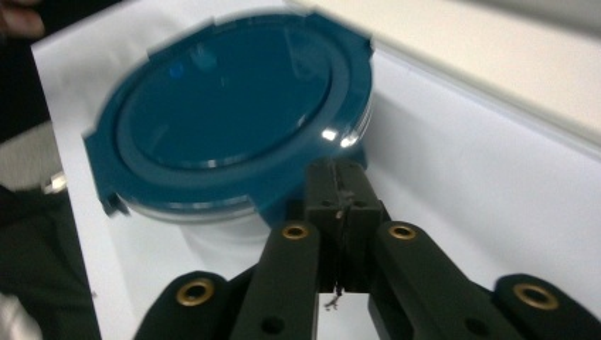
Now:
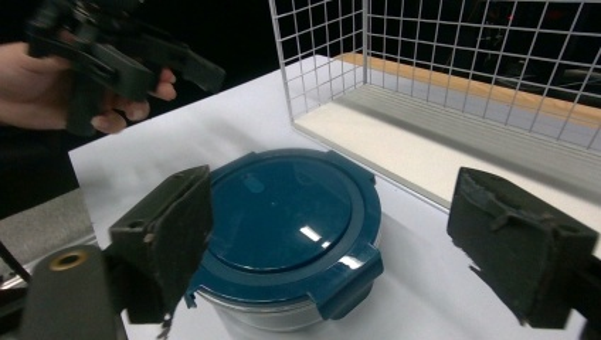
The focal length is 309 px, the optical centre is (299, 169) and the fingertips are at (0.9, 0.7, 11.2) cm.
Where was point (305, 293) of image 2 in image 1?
[245, 197]
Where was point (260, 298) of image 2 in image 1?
[190, 202]
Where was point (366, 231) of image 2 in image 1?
[345, 113]
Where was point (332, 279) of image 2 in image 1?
[282, 177]
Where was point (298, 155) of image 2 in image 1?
[270, 22]
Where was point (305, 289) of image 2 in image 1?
[246, 191]
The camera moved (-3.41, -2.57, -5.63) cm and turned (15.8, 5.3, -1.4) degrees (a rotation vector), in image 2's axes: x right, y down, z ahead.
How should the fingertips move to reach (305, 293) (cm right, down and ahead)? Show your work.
Same point in image 1: (245, 197)
Lens distortion: small
Corrected for the turn = (245, 197) rotated by (-15.8, -5.3, 1.4) degrees = (208, 287)
Parallax in x = 208 - 305 = -97 px
Pixels from centre = 208 - 299 = -91 px
Depth = (focal length * move right - pixels from centre * move ahead) / parallax = (309 * (-3.41) - (-91) * (-5.63)) / (-97) = (-1053.69 - 512.33) / (-97) = -1566.02 / (-97) = 16.1 cm
Right of the camera = (x - centre x) * depth / focal length = (305 - 299) * 16.1 / 309 = 0.3 cm
Down from the camera = (y - centre y) * depth / focal length = (293 - 169) * 16.1 / 309 = 6.5 cm
From the fingertips = (right, down, depth) - fingertips = (0.3, 6.5, 16.1) - (0.9, 0.7, 11.2) = (-0.6, 5.8, 4.9) cm
Between the fingers? no
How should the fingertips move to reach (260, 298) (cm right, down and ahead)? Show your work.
Same point in image 1: (190, 202)
Lens distortion: small
Corrected for the turn = (190, 202) rotated by (-15.8, -5.3, 1.4) degrees = (145, 293)
Parallax in x = 145 - 260 = -115 px
Pixels from centre = 145 - 299 = -154 px
Depth = (focal length * move right - pixels from centre * move ahead) / parallax = (309 * (-3.41) - (-154) * (-5.63)) / (-115) = (-1053.69 - 867.02) / (-115) = -1920.71 / (-115) = 16.7 cm
Right of the camera = (x - centre x) * depth / focal length = (260 - 299) * 16.7 / 309 = -2.1 cm
Down from the camera = (y - centre y) * depth / focal length = (298 - 169) * 16.7 / 309 = 7.0 cm
From the fingertips = (right, down, depth) - fingertips = (-2.1, 7.0, 16.7) - (0.9, 0.7, 11.2) = (-3.0, 6.3, 5.5) cm
Between the fingers? no
